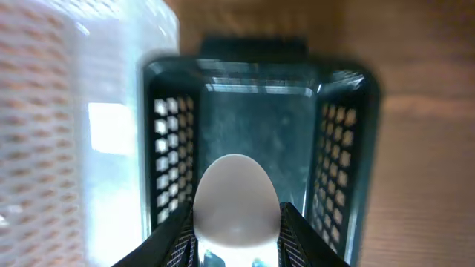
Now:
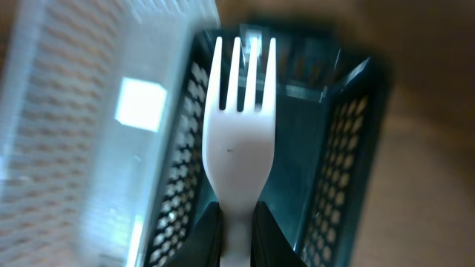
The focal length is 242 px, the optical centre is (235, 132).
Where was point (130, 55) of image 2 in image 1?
[86, 75]
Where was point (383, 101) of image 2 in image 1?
[375, 119]
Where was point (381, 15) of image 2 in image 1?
out of view
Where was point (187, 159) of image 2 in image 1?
[171, 196]
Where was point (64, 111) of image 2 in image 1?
[29, 162]
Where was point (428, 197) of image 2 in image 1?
[431, 177]
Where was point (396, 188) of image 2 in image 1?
[397, 173]
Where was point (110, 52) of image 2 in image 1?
[61, 77]
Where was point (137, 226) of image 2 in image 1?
hidden
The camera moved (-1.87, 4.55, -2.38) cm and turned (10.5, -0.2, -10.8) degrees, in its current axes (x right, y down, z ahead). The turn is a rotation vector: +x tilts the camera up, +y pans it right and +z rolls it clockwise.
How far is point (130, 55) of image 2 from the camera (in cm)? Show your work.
Match in image 1: (86, 75)
Lens distortion: small
With the camera's turn undone = (86, 75) rotated by (-10.5, 0.2, 10.8) degrees = (101, 95)
Shift in y = 95 − 55 = 40 px
Pixels from centre = 95 − 132 = -37 px
Depth = (focal length × move down − pixels from centre × move ahead) / shift = (242 × 4.55 − (-37) × (-2.38)) / 40 = (1101.1 − 88.06) / 40 = 1013.04 / 40 = 25.3 cm
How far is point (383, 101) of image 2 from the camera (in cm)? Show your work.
Match in image 1: (375, 119)
Lens distortion: small
With the camera's turn undone = (375, 119) rotated by (-10.5, 0.2, 10.8) degrees = (374, 191)
Shift in y = 191 − 101 = 90 px
Pixels from centre = 191 − 132 = 59 px
Depth = (focal length × move down − pixels from centre × move ahead) / shift = (242 × 4.55 − 59 × (-2.38)) / 90 = (1101.1 − (-140.42)) / 90 = 1241.52 / 90 = 13.8 cm
